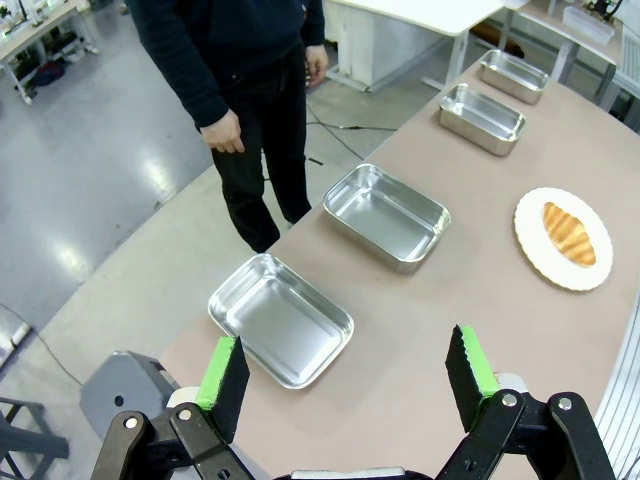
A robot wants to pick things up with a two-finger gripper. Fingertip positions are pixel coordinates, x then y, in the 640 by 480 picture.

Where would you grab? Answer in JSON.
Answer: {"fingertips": [[288, 296], [304, 272]]}

